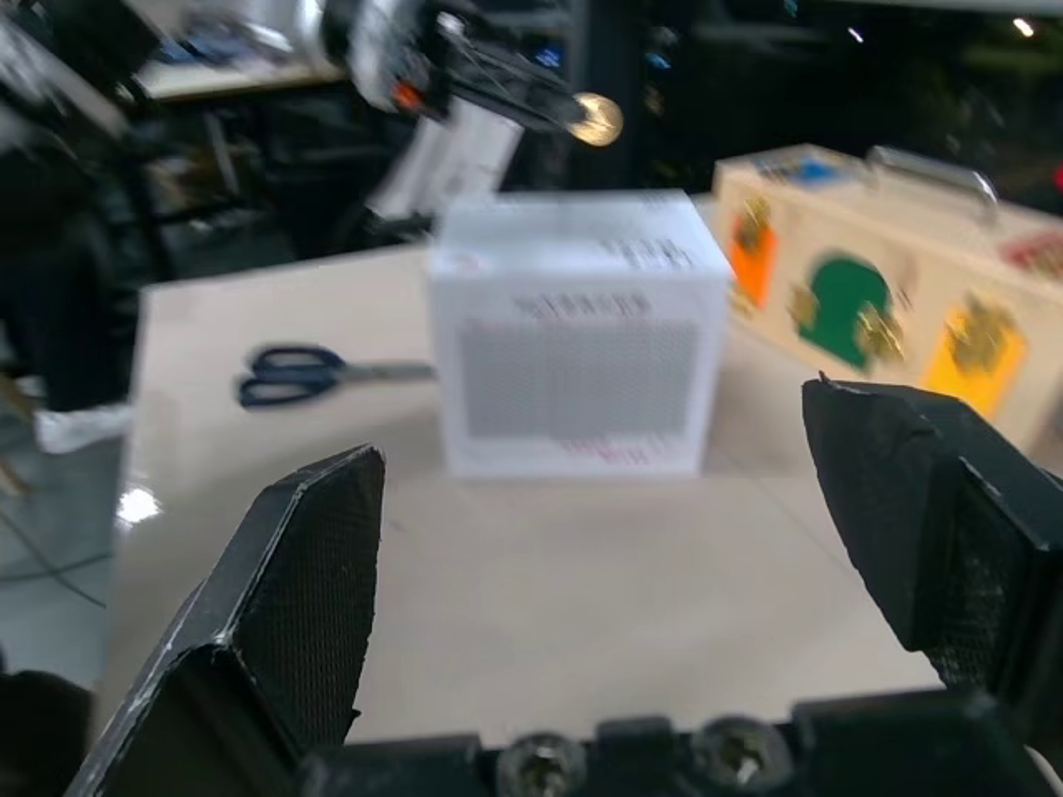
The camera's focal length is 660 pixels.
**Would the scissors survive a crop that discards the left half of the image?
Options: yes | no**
no

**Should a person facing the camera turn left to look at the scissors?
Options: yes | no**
no

